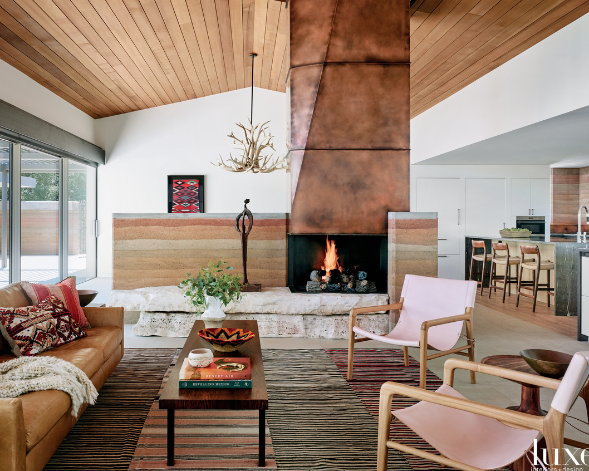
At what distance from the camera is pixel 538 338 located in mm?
4411

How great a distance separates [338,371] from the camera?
340 cm

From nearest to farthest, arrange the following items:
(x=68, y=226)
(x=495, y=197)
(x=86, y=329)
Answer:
(x=86, y=329) → (x=68, y=226) → (x=495, y=197)

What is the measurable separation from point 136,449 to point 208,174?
6.08 meters

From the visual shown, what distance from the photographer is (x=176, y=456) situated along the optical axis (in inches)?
84.2

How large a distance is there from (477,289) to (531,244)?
5.83ft

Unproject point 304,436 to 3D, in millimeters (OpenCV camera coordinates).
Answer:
(52, 1044, 2372)

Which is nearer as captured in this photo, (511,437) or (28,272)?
(511,437)

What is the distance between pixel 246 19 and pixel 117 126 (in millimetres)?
3803

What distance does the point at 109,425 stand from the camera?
244 centimetres

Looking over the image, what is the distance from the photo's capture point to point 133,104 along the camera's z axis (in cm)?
741

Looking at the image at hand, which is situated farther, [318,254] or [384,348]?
[318,254]

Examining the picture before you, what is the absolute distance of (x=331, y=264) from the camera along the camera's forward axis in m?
4.76

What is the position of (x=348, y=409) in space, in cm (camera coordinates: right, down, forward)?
(32, 104, 272)

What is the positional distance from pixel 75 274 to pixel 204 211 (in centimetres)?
230

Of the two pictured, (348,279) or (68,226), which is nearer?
(348,279)

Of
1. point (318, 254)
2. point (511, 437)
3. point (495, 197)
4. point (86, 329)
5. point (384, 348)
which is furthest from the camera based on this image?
point (495, 197)

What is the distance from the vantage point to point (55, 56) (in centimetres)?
481

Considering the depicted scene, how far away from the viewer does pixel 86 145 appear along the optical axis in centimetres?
699

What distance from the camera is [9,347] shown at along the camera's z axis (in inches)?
101

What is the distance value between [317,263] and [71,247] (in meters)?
4.27

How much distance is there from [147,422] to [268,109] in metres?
6.31

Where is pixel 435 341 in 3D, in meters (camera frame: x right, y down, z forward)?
(0.96, 0.72, 3.12)
